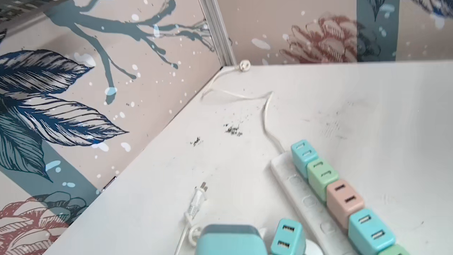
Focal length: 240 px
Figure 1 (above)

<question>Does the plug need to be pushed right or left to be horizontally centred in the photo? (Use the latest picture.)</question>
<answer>left</answer>
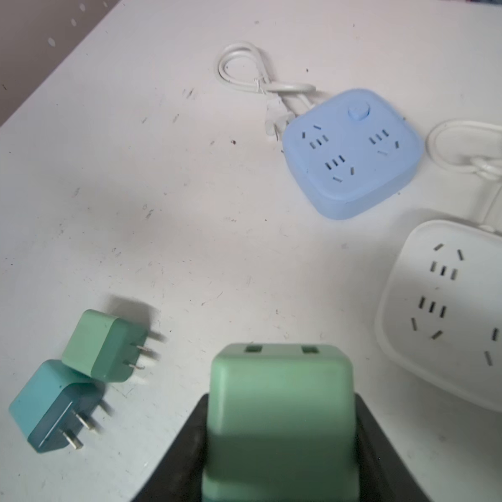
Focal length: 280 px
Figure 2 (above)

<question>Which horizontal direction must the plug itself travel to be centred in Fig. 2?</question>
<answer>right</answer>
